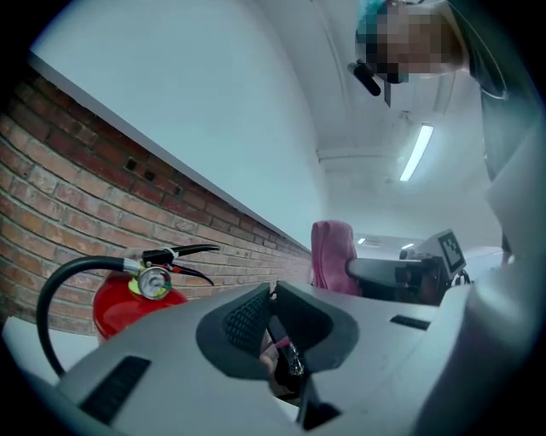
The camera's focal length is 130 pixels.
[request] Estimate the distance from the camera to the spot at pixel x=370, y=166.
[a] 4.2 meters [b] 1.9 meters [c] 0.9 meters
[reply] [b] 1.9 meters
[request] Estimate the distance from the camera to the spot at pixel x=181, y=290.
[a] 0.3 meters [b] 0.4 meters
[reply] [b] 0.4 meters
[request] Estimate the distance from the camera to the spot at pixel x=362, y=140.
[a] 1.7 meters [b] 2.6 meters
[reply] [a] 1.7 meters
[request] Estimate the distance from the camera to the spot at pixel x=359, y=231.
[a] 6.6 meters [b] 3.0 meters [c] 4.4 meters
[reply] [b] 3.0 meters
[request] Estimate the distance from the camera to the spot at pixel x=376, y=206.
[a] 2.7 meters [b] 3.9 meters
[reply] [a] 2.7 meters
